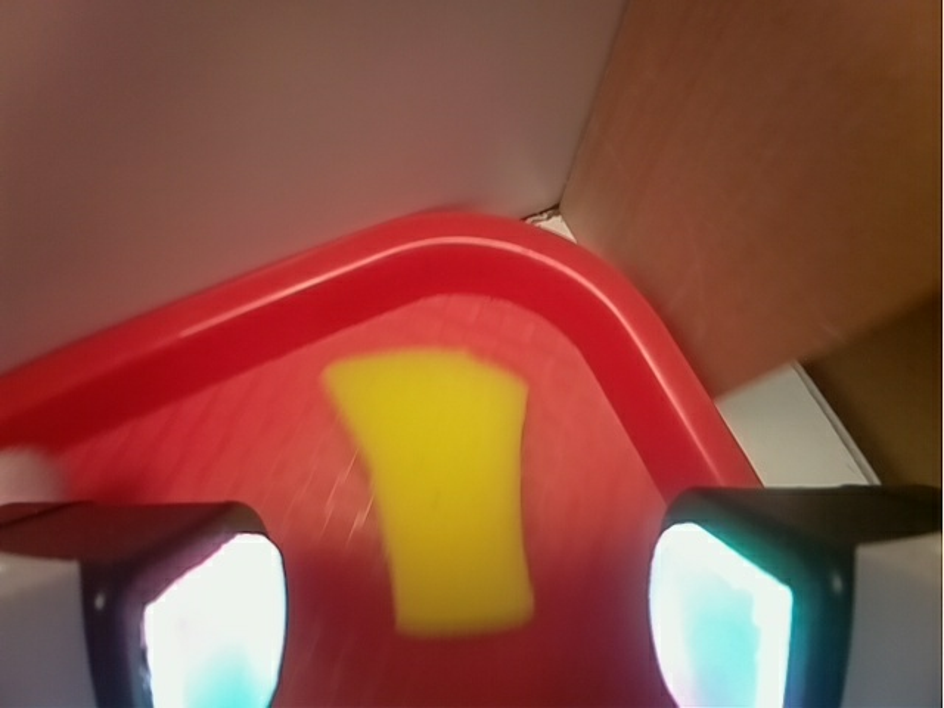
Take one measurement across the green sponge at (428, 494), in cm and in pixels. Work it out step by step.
Real span: about 7.1 cm
Opposite edges: (423, 350), (433, 635)
Apparent span = sqrt((433 - 423)^2 + (635 - 350)^2) = 285 px
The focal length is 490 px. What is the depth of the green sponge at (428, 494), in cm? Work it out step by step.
Depth = focal length * real span / apparent span = 490 * 7.1 / 285 = 12.2 cm
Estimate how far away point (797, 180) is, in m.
0.09
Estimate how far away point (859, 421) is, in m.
0.13
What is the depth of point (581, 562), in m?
0.12
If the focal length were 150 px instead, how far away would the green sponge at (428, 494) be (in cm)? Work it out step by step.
Depth = focal length * real span / apparent span = 150 * 7.1 / 285 = 3.7 cm
